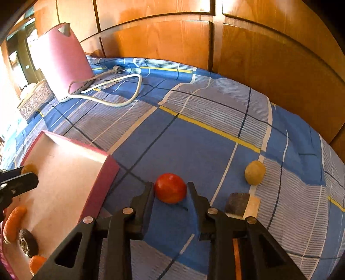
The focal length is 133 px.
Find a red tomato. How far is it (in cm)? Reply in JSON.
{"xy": [170, 188], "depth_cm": 11.3}
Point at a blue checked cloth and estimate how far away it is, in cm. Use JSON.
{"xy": [193, 138], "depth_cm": 17.0}
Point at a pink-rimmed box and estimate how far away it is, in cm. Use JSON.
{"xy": [108, 172], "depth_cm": 12.3}
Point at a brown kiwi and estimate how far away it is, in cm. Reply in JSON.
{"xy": [254, 172], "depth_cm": 12.0}
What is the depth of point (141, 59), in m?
0.29
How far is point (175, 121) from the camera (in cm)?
18.7
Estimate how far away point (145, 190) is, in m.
0.10
